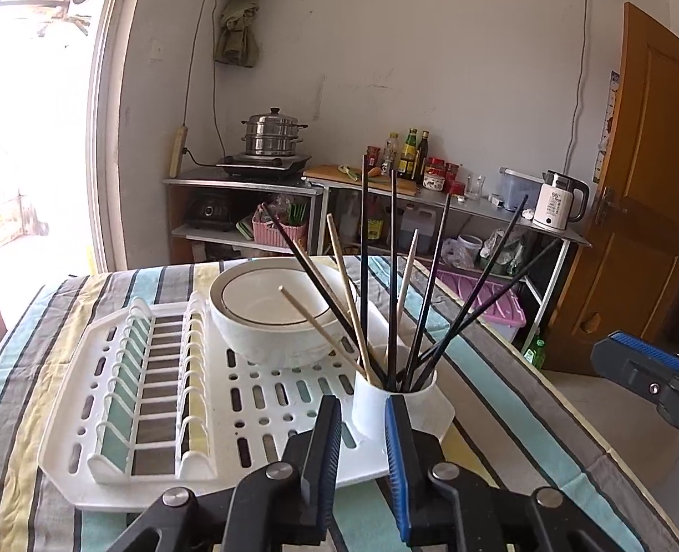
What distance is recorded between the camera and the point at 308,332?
29.7 centimetres

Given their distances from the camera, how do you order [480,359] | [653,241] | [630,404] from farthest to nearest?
[630,404] > [653,241] > [480,359]

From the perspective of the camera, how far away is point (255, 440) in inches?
10.32

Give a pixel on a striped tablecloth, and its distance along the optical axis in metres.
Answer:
[509,428], 0.301 metres

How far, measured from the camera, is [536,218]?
3.991 feet

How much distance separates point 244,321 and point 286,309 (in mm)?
71

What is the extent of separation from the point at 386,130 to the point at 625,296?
4.816 feet

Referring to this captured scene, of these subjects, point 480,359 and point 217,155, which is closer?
point 480,359

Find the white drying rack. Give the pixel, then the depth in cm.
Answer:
[110, 428], 21.7 cm

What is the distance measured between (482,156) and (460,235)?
43.1cm

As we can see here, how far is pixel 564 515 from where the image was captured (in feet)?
0.153

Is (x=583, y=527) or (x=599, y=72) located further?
(x=599, y=72)

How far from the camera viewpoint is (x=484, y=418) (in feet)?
1.031

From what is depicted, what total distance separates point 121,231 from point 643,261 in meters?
2.363

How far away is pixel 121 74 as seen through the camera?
914 millimetres

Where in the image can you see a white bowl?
(276,317)

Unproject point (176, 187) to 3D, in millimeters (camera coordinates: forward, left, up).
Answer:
(1435, 761, 426)

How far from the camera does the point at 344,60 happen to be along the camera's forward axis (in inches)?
58.55

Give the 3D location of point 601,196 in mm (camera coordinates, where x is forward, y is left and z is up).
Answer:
(1126, -1106, 384)

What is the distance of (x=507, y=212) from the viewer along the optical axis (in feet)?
4.435
